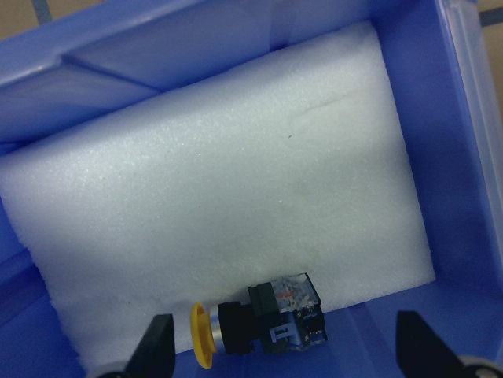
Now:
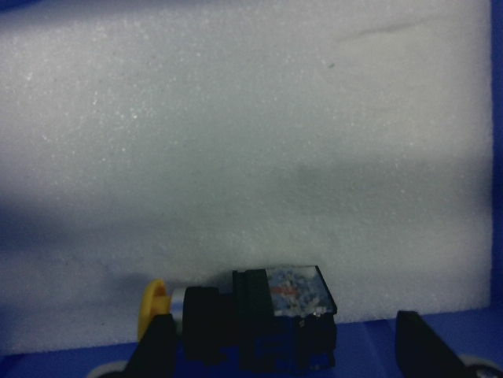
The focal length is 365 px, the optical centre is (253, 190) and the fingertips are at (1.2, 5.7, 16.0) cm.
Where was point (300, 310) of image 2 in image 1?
[297, 306]
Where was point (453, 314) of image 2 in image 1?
[410, 290]
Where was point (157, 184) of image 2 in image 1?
[185, 236]
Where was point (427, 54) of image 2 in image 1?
[353, 117]
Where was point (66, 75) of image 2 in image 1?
[110, 174]
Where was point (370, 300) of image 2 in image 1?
[349, 290]
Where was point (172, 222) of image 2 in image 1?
[199, 260]
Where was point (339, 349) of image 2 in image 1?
[328, 327]
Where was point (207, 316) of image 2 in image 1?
[236, 322]
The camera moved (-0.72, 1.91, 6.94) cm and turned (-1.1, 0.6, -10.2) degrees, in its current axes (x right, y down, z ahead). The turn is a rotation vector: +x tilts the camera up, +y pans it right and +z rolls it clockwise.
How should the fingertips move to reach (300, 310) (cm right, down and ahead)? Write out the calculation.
Match in image 1: (297, 306)
Lens distortion: small
With the camera's turn undone = (297, 306) rotated by (1.1, -0.6, 10.2) degrees = (272, 304)
Disparity in x = 272 - 300 = -28 px
Pixels from centre = 272 - 253 = 19 px
Depth = (focal length * move right - pixels from centre * move ahead) / disparity = (365 * (-0.72) - 19 * 6.94) / (-28) = (-262.8 - 131.86) / (-28) = -394.66 / (-28) = 14.1 cm
Right of the camera = (x - centre x) * depth / focal length = (300 - 253) * 14.1 / 365 = 1.8 cm
Down from the camera = (y - centre y) * depth / focal length = (310 - 190) * 14.1 / 365 = 4.6 cm
From the fingertips = (right, down, depth) - fingertips = (1.8, 4.6, 14.1) - (1.2, 5.7, 16.0) = (0.6, -1.1, -1.9) cm
Between the fingers? maybe
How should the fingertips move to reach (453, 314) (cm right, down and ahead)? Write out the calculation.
Match in image 1: (410, 290)
Lens distortion: small
With the camera's turn undone = (410, 290) rotated by (1.1, -0.6, 10.2) degrees = (385, 308)
Disparity in x = 385 - 453 = -68 px
Pixels from centre = 385 - 253 = 132 px
Depth = (focal length * move right - pixels from centre * move ahead) / disparity = (365 * (-0.72) - 132 * 6.94) / (-68) = (-262.8 - 916.08) / (-68) = -1178.88 / (-68) = 17.3 cm
Right of the camera = (x - centre x) * depth / focal length = (453 - 253) * 17.3 / 365 = 9.5 cm
Down from the camera = (y - centre y) * depth / focal length = (314 - 190) * 17.3 / 365 = 5.9 cm
From the fingertips = (right, down, depth) - fingertips = (9.5, 5.9, 17.3) - (1.2, 5.7, 16.0) = (8.3, 0.2, 1.3) cm
Between the fingers? no
